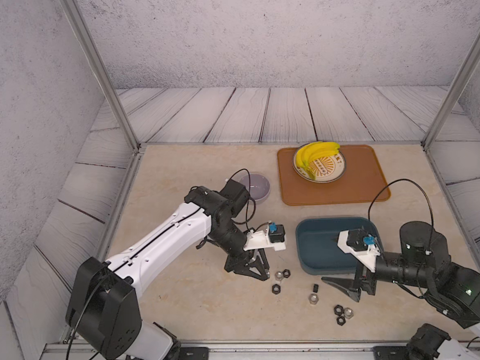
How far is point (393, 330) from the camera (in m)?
0.800
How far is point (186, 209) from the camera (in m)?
0.559
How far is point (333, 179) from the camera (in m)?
1.081
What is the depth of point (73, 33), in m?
0.893
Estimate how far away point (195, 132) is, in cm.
123.6
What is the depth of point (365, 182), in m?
1.096
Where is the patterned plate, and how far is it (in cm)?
(321, 162), 116.3 cm
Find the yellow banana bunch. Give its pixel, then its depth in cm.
(306, 153), 111.7 cm
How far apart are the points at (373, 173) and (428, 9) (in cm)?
53.7
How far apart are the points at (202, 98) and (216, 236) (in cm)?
61.6
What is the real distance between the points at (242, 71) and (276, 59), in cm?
11.9
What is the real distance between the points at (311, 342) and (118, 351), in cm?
51.2
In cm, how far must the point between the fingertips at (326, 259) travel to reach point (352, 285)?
9.8
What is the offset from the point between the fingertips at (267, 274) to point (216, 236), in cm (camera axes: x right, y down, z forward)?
-10.8, -10.4, -7.0
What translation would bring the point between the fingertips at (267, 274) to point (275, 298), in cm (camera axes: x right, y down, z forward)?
2.2, 11.1, 13.1
